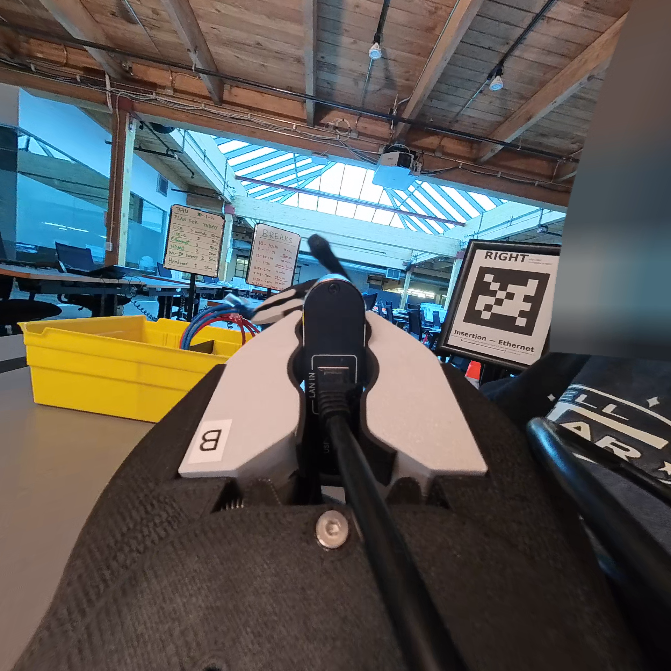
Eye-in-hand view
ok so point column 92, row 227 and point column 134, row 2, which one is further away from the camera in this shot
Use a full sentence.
Of point column 92, row 227 and point column 134, row 2, the one with the larger depth is point column 92, row 227.

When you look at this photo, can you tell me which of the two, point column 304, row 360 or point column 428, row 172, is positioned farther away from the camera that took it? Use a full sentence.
Of point column 304, row 360 and point column 428, row 172, the more remote from the camera is point column 428, row 172.

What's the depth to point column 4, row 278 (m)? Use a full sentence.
Point column 4, row 278 sits 2.08 meters from the camera.

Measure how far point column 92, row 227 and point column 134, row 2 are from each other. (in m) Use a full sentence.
The direct distance between point column 92, row 227 and point column 134, row 2 works out to 3.40 meters.

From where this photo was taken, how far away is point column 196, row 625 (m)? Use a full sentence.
In camera coordinates, point column 196, row 625 has a depth of 0.04 meters.

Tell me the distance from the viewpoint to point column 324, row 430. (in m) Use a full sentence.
Point column 324, row 430 has a depth from the camera of 0.09 meters.

